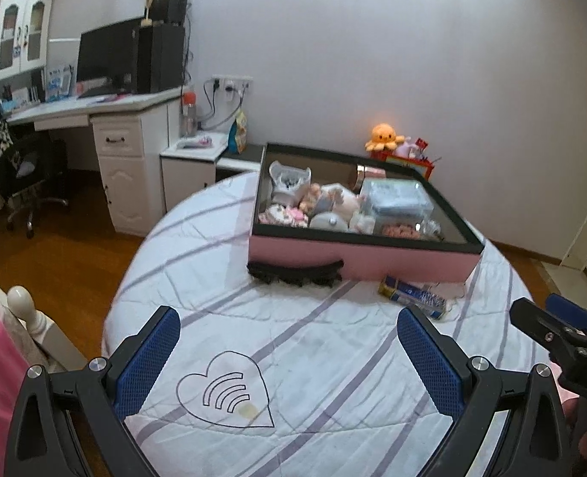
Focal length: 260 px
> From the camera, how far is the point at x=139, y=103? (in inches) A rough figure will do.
approximately 33 in
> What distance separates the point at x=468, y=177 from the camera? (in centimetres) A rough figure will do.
approximately 148 cm
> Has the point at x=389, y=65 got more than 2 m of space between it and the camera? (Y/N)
N
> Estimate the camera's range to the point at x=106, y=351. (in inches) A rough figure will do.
approximately 7 in
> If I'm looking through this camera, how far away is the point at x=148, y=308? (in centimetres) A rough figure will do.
approximately 20 cm
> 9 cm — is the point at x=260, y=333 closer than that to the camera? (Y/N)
N
